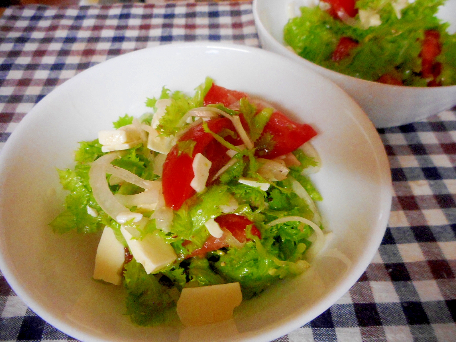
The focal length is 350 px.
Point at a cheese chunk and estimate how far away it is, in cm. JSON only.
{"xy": [208, 303], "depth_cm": 15.4}
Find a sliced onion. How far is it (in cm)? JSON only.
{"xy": [105, 189], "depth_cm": 17.2}
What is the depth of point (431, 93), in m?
0.203
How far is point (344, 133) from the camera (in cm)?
18.1
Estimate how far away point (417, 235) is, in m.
0.206
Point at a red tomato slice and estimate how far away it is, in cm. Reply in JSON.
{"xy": [184, 161], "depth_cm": 16.7}
